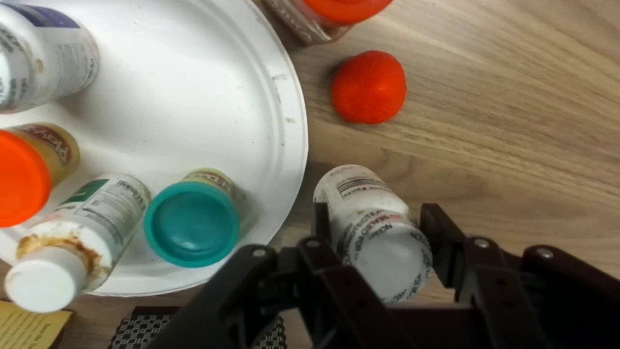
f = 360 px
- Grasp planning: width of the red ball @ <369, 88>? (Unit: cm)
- Around 4.4 cm across.
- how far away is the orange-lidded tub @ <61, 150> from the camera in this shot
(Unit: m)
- About 0.203 m.
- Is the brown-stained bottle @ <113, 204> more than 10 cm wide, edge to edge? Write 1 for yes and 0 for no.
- 0
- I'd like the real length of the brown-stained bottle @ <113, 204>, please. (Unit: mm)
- Roughly 97 mm.
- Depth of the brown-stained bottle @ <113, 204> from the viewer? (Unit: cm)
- Depth: 19.6 cm.
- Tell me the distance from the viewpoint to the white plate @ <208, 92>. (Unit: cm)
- That's 22.5 cm.
